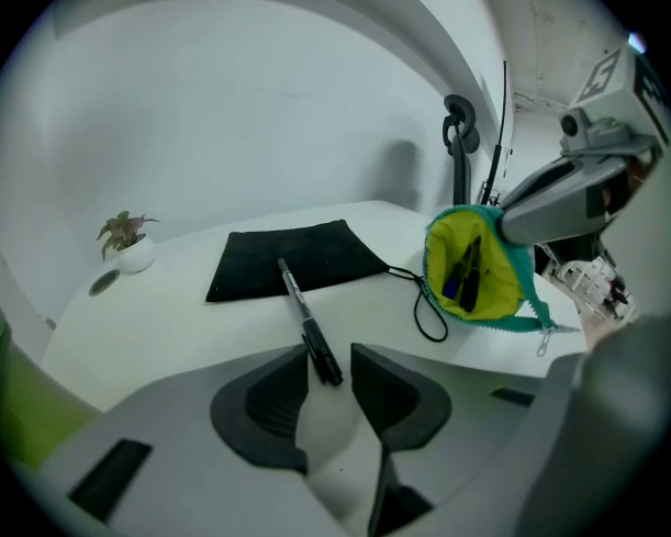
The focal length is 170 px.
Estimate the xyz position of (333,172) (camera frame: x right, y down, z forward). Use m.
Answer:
(-0.005, -0.289, 0.458)

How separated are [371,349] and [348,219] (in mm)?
297

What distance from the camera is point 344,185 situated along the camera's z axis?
1.652ft

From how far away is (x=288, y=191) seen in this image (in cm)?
40.5

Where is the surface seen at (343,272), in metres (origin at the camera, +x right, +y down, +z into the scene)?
(0.009, 0.005, 0.188)

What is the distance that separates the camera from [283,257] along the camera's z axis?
0.20 meters

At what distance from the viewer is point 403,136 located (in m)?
0.55

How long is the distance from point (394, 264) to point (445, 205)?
4.182ft

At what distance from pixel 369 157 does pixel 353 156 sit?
0.08 m

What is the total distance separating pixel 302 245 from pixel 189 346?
0.18 metres

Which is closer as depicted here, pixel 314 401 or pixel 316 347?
pixel 314 401

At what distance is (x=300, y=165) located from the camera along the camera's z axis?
38.7 cm

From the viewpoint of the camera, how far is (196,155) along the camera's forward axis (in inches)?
9.22

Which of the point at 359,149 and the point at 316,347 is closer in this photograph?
the point at 316,347

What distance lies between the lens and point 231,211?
340mm

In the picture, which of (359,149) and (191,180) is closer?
(191,180)

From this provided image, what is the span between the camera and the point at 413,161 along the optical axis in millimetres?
656

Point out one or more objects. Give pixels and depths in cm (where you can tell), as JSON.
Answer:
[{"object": "teal pencil pouch", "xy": [495, 280]}, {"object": "black mat", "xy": [291, 259], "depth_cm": 19.9}, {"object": "black pen", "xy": [303, 313], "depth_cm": 13.2}]
